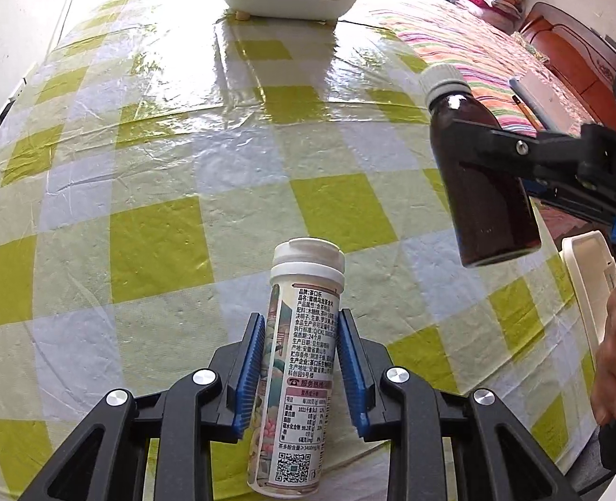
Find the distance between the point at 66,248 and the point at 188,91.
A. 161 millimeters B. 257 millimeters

A

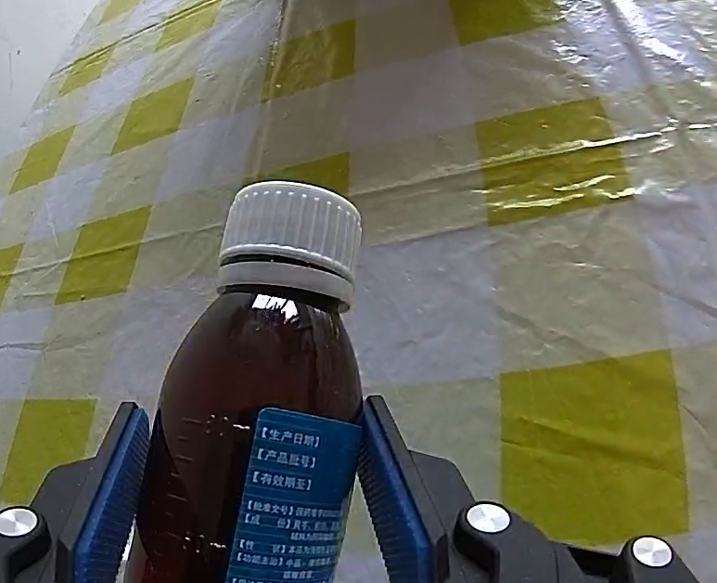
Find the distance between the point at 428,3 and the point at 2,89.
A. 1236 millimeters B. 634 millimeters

B

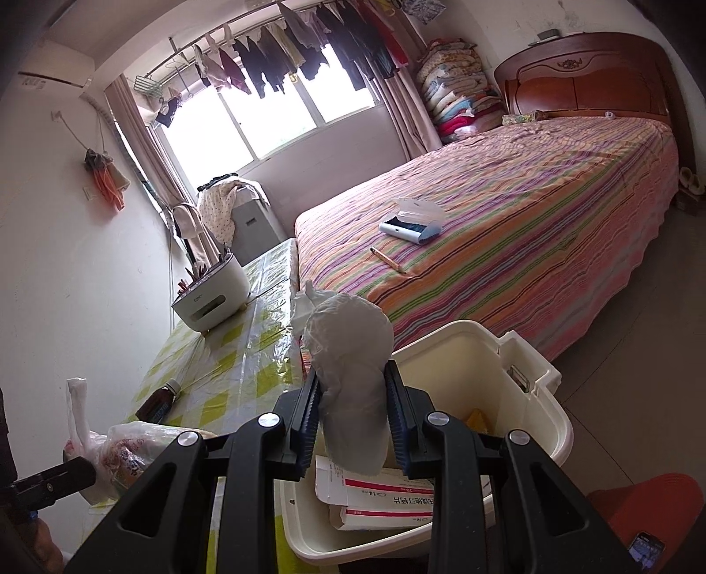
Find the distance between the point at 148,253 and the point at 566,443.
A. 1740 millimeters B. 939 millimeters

A

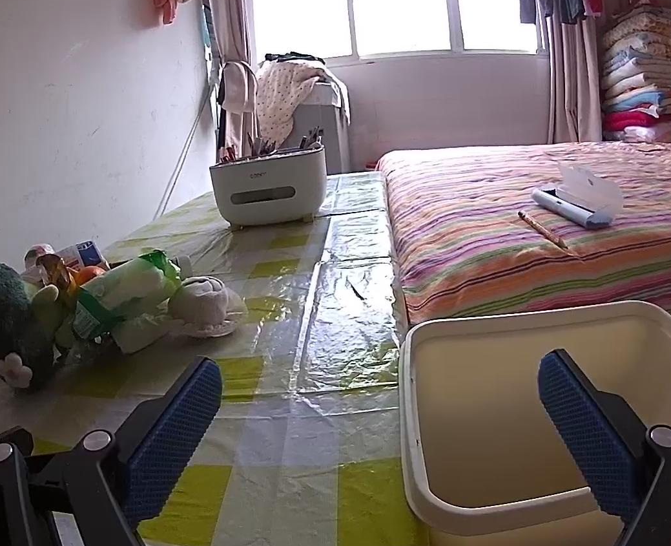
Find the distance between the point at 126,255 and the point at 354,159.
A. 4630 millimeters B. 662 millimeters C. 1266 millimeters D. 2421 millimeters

D

